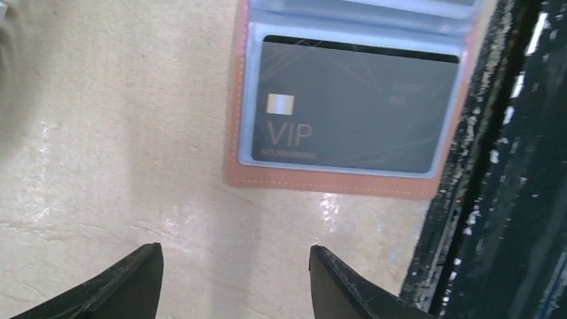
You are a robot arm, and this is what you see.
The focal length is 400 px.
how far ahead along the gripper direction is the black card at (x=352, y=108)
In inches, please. Approximately 2.3 in.
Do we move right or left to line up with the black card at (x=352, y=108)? Right.
